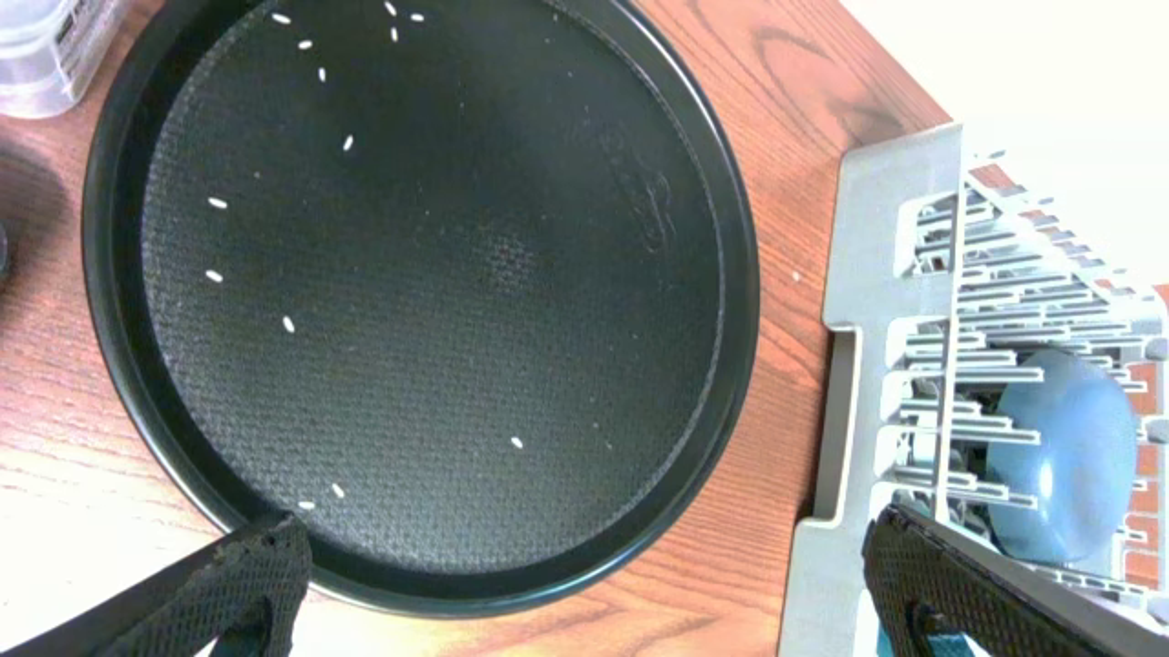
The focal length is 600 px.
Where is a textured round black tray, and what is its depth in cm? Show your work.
Pixel: (424, 271)
Edges: (92, 307), (757, 307)
Apparent size = 757 - 92 = 665 px
Physical size ≈ 36.4 cm
Depth = focal length × physical size / apparent size = 600 × 36.4 / 665 = 32.8 cm
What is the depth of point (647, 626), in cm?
36.7
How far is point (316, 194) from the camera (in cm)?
27.4
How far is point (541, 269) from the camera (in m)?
0.337
